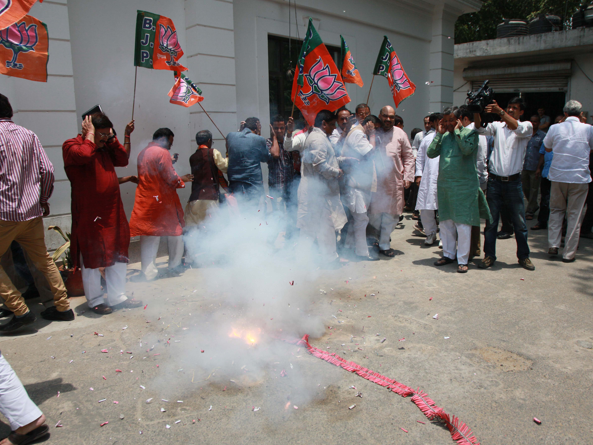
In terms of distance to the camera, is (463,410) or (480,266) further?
(480,266)

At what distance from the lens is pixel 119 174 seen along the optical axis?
6458mm

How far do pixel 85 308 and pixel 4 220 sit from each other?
1211 millimetres

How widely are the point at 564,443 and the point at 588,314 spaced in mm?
2109

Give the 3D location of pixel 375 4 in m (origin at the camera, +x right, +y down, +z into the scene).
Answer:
(1.76, -4.82, 10.11)

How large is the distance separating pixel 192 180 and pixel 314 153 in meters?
1.57

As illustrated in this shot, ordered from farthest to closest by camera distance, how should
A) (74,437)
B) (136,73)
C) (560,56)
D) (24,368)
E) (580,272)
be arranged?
1. (560,56)
2. (136,73)
3. (580,272)
4. (24,368)
5. (74,437)

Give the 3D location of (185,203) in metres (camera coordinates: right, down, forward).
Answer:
(-1.70, -0.29, 7.13)

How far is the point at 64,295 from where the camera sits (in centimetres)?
418

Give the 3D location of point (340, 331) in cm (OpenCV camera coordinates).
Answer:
(37, 91, 381)

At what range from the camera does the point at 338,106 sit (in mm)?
5440

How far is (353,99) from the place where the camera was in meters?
9.64

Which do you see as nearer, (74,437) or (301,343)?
(74,437)

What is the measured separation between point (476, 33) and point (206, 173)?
61.4 ft

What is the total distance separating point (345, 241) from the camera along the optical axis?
6.30m

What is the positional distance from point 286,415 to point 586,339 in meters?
2.54

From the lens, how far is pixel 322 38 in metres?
8.90

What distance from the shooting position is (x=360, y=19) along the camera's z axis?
9.75m

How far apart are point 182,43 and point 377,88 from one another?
5.00 meters

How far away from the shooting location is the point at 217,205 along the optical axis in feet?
19.3

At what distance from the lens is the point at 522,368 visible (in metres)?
3.14

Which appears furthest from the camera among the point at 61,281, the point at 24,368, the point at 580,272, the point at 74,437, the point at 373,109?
the point at 373,109

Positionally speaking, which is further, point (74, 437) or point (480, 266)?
point (480, 266)
